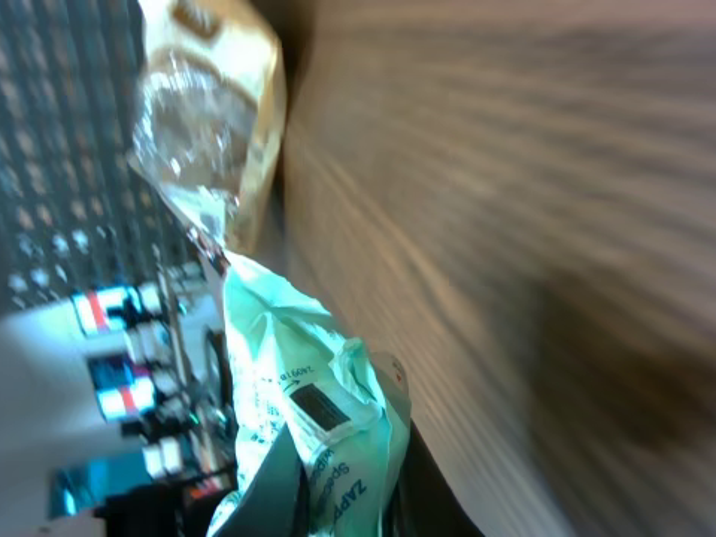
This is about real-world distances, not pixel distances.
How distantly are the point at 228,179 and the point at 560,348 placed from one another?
0.223 m

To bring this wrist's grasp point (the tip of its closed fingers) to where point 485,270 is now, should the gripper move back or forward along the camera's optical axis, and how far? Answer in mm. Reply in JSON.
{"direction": "forward", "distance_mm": 42}

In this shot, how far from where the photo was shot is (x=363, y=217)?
20.0cm

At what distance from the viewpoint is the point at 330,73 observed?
0.206 metres

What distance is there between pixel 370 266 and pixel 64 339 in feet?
10.524

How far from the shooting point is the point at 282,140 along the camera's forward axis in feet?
0.919

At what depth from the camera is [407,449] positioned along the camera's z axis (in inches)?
3.01

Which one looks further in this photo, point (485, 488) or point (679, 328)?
point (485, 488)

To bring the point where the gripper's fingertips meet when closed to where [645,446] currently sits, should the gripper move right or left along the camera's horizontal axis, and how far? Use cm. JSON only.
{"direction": "right", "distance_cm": 6.1}

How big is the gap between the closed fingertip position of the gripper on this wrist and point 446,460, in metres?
0.092

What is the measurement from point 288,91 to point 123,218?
0.325 metres

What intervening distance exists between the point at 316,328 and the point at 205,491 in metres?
0.514

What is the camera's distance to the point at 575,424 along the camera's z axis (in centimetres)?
11.6

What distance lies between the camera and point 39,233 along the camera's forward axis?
1.526 ft

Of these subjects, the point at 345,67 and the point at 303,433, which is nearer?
the point at 303,433

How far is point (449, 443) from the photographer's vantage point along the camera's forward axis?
6.65 inches

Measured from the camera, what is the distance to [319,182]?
23.7 cm

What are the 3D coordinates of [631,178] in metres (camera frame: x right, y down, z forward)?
(0.052, -0.017, 0.093)

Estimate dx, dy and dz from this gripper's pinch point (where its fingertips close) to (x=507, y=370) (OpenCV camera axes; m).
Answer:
(0.044, -0.006, 0.041)

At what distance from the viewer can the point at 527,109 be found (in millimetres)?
113

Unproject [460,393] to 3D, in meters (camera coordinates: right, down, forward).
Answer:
(0.033, 0.040, 0.158)

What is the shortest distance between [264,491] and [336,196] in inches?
6.69

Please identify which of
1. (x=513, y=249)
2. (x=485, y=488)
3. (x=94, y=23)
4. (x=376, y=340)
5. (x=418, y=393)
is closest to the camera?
(x=513, y=249)

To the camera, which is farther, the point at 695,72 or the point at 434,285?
the point at 434,285

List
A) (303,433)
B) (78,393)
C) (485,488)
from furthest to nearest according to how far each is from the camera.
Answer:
(78,393), (485,488), (303,433)

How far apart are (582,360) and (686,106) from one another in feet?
0.186

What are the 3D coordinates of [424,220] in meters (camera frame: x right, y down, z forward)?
(0.022, -0.016, 0.160)
